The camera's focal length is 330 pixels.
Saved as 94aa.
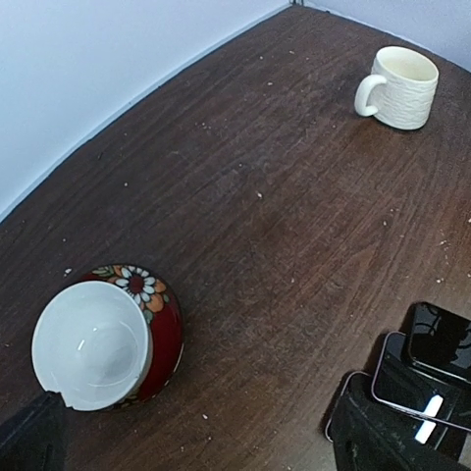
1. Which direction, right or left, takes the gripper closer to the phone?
right
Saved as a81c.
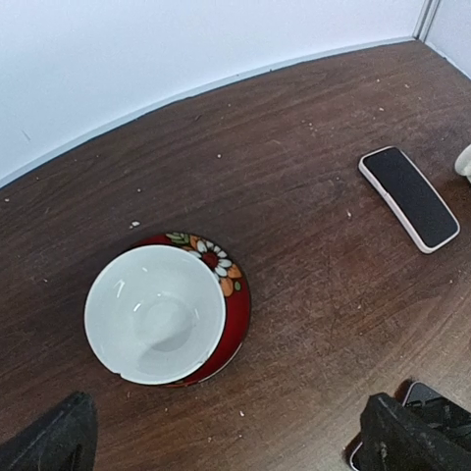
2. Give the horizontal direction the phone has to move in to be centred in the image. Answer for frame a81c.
left
